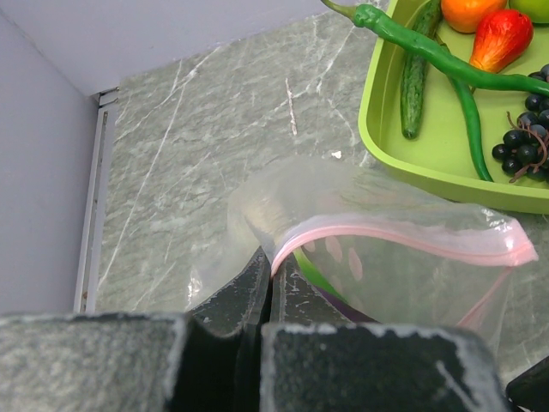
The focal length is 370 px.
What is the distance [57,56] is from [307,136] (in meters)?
0.430

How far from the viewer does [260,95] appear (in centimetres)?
53.1

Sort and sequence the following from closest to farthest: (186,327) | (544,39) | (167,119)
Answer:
1. (186,327)
2. (544,39)
3. (167,119)

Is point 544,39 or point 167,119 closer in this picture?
point 544,39

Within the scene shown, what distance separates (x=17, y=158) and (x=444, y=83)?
54.7 centimetres

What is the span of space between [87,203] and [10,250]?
0.134 m

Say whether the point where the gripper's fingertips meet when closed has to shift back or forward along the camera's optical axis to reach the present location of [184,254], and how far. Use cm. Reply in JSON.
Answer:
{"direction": "forward", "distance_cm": 29.9}

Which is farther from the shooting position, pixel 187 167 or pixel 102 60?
pixel 102 60

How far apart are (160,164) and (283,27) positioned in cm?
29.0

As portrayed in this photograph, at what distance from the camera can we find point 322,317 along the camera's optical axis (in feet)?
0.255

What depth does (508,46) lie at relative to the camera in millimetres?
400

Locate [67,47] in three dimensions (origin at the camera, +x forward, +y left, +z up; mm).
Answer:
(588, 321, 245)

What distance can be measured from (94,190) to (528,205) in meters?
0.556

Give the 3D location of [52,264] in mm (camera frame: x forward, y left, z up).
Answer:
(492, 287, -77)

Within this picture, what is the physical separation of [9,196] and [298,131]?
1.188 feet

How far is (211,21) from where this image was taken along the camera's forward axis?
22.70 inches

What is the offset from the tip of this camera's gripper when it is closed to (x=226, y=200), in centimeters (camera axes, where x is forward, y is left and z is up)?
(31.7, 6.1, 2.5)

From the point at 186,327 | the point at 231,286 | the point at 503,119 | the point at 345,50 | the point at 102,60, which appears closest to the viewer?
the point at 186,327

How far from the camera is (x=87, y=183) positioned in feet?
1.978

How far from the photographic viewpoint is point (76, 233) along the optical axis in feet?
1.795

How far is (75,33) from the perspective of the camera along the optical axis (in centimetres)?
57.0

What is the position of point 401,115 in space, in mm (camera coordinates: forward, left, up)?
(425, -148, 105)

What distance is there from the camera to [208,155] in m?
0.508

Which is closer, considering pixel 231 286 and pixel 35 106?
pixel 231 286

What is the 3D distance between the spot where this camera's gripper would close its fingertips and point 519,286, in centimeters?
29.2

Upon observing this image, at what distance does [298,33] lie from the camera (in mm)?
568

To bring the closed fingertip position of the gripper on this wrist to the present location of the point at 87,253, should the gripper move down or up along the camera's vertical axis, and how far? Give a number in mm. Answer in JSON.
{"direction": "down", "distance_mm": 47}
